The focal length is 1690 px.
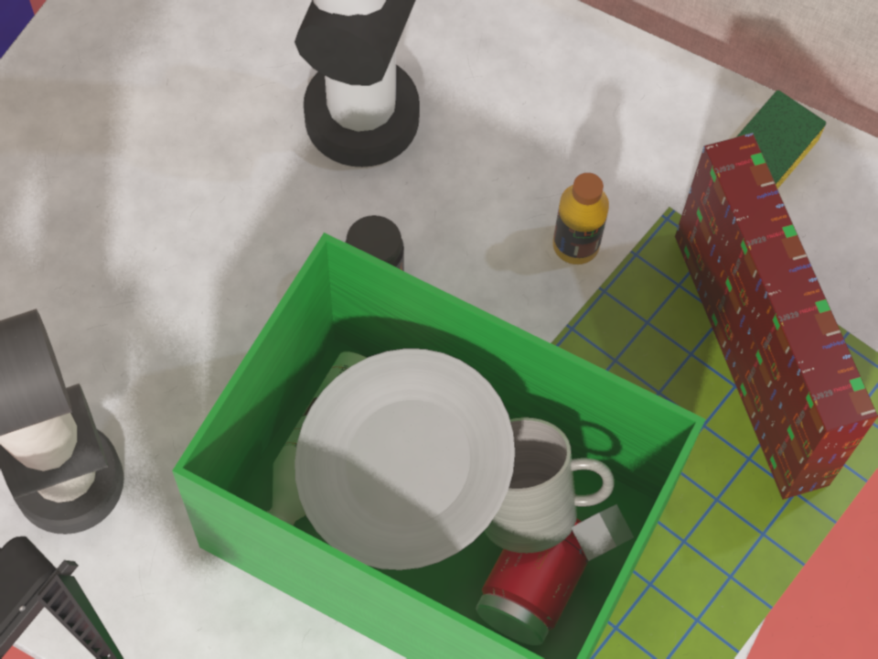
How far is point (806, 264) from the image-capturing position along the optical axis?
5.141ft

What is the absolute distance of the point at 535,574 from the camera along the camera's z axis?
1553mm

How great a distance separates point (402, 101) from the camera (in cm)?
181.2

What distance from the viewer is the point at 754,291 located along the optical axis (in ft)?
5.204

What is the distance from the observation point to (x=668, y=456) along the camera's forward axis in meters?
1.560

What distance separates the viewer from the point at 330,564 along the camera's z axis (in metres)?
1.438

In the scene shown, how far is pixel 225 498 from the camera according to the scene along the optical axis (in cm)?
142.9

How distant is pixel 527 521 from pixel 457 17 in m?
0.649

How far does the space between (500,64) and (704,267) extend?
34.5cm

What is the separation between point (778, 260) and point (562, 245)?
0.262 meters

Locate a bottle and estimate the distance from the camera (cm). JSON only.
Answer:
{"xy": [581, 220], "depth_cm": 169.2}

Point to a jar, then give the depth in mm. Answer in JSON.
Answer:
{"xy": [531, 589], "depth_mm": 1547}

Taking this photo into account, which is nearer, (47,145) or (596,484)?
(596,484)

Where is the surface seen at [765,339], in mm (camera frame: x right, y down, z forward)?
(307, 9, 1594)

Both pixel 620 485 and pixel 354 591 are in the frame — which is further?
pixel 620 485

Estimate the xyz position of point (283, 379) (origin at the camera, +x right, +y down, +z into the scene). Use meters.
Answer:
(-0.148, 0.047, 1.614)

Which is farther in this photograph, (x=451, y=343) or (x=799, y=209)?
(x=799, y=209)

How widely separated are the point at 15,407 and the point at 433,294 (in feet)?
1.395

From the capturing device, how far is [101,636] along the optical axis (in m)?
1.285
